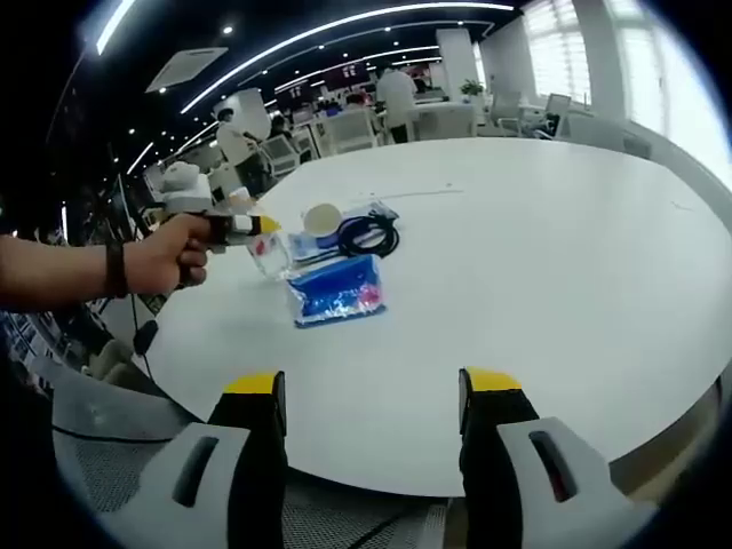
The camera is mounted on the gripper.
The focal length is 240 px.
Give the depth of pixel 205,294 relative to the camera. Use cm. Round it. 45
Between pixel 205,294 and pixel 403,436, how far is it (cm)? Round it. 49
Measure the straight-line distance from pixel 368,114 to pixel 204,111. Use cm. Round it. 464
Please compute the straight-line distance between pixel 308,149 and pixel 563,241. Use cm. Round it. 331
Say the depth of pixel 403,436. Use cm. Round it. 19
Pixel 308,149 is how far from the camera (cm)? Round it. 295
